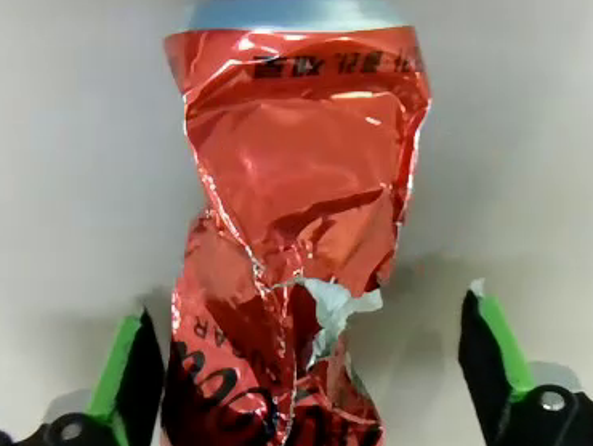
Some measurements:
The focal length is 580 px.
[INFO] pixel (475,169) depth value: 15.0 cm
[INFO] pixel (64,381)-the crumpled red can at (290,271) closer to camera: the crumpled red can at (290,271)
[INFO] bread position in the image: no bread in view
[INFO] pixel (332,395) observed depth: 10.8 cm
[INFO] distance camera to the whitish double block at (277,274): not found
